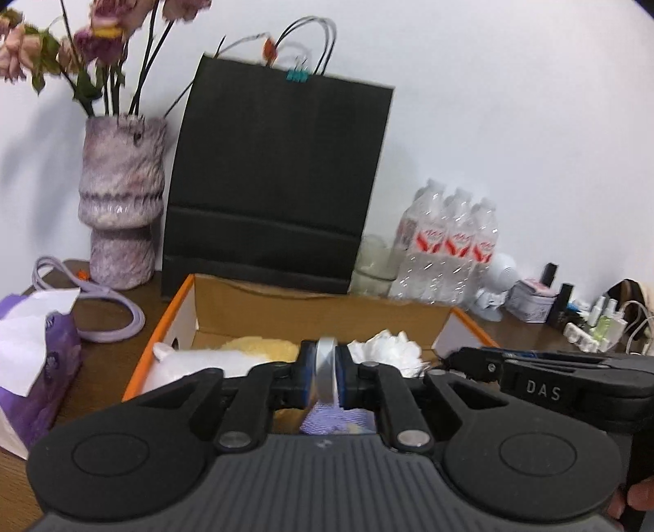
**Please report the distance between the lens and the white round spool seen at <326, 370>.**
12.6 cm

**From the camera, how far is the orange cardboard box seen at <135, 379>?**
15.4 cm

**Distance from camera to the spot at <380, 238>: does it exceed 100 cm? Reply YES or NO.**
NO

**From this vantage point, how far off is the spot at <72, 297>?**
19.0 cm

